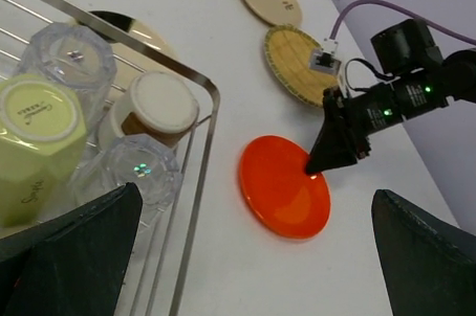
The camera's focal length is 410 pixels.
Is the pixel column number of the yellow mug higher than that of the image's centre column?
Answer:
No
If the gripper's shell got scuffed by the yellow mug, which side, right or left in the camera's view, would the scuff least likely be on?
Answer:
Right
